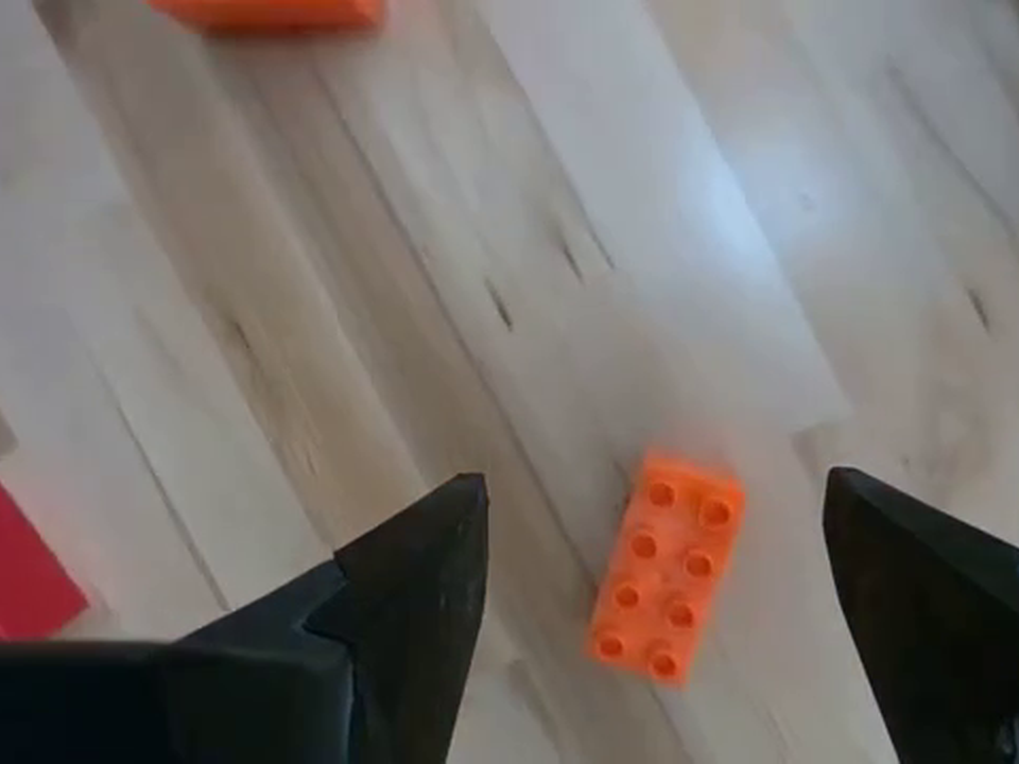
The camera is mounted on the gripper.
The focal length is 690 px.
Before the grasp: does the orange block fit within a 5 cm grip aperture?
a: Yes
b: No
a
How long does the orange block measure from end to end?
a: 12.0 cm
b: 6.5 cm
b
